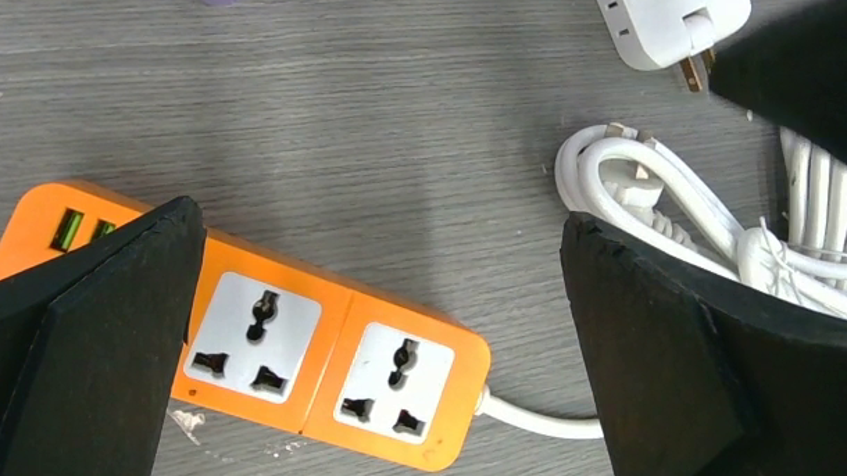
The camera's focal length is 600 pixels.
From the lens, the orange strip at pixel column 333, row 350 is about 19 centimetres away.
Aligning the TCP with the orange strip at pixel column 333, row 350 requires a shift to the left.
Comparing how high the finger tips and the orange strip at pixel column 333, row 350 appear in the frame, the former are higher.
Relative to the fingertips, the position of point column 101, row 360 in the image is lower.
